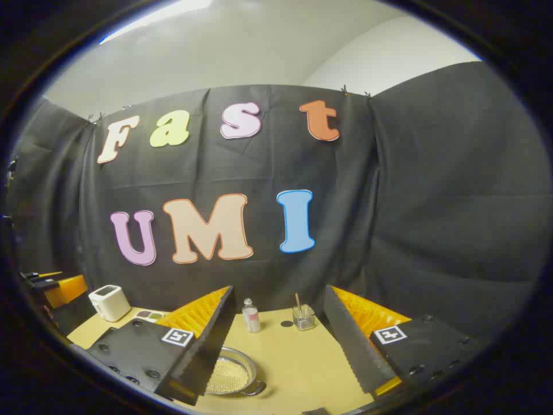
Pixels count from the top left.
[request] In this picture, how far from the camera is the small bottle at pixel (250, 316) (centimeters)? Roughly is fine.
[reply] 57 cm
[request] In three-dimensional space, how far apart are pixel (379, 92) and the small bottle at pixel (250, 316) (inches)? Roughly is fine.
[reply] 62 in
